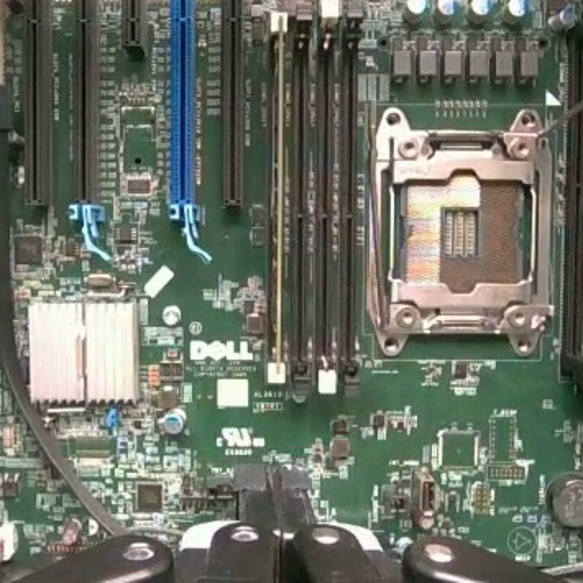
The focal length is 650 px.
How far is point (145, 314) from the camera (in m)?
0.28
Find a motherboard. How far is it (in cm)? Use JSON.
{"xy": [319, 240], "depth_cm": 26.9}
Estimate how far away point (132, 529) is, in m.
0.28
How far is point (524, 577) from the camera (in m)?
0.09
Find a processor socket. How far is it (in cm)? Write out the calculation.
Position in the image: (460, 196)
Edges: (460, 132), (460, 334)
Apparent size = 334 - 132 = 202 px
Real size: about 8.4 cm
Distance = focal length * real size / apparent size = 650 * 8.4 / 202 = 27.0 cm
